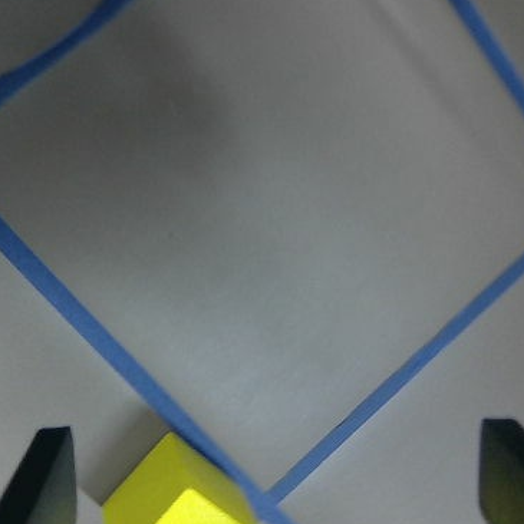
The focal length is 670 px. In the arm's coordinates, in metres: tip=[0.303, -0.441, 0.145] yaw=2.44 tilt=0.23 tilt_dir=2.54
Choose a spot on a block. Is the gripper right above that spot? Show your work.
Block: pixel (177, 497)
Spot straight below the gripper: (177, 298)
Gap right in the image ≈ -0.007 m
Gap up in the image ≈ -0.075 m
Image right, in the arm's axes = (cos(yaw), sin(yaw)) = (cos(2.44), sin(2.44)) = (-0.764, 0.645)
Image up, in the arm's axes = (-sin(yaw), cos(yaw)) = (-0.645, -0.764)
Move = gap right * image right + gap up * image up = -0.007 * (-0.764, 0.645) + (-0.075) * (-0.645, -0.764) = (0.054, 0.053) m
Goal = tip + move = (0.303, -0.441) + (0.054, 0.053) = (0.357, -0.388) m
Length of the move = sqrt(0.054^2 + 0.053^2) = 0.076 m
Lined up (within 0.02 m)? 0.076 >= 0.02, so no
